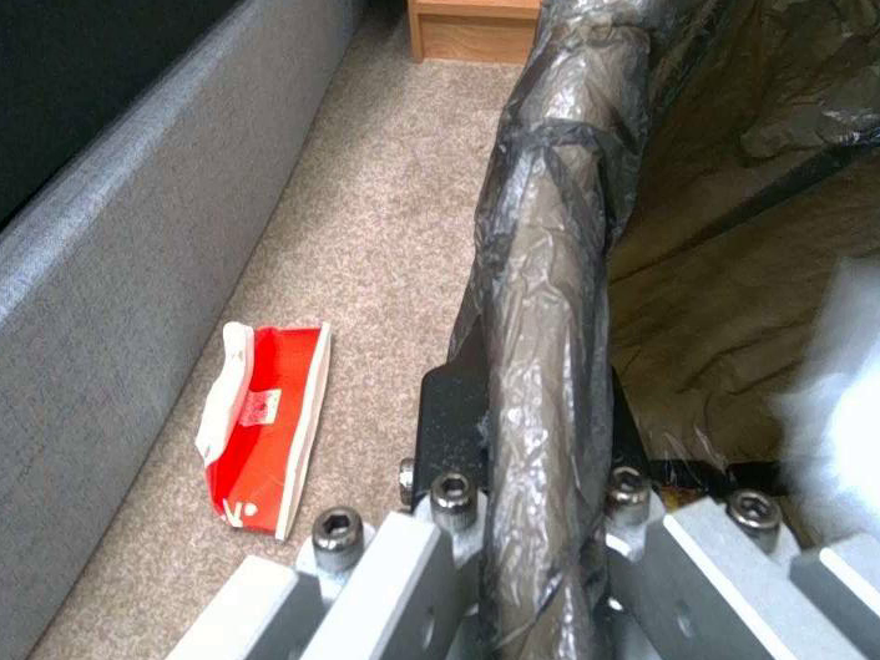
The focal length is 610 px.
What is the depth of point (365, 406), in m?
0.556
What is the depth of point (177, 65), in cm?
55.7
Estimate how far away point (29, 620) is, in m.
0.461
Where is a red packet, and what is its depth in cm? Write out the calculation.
Position in the image: (264, 397)
Edge pixels: (205, 409), (314, 435)
Apparent size = √((314 − 205)² + (435 − 409)²) = 112 px
True size ≈ 9.9 cm
Distance = focal length × true size ÷ apparent size = 610 × 9.9 ÷ 112 = 53.9 cm
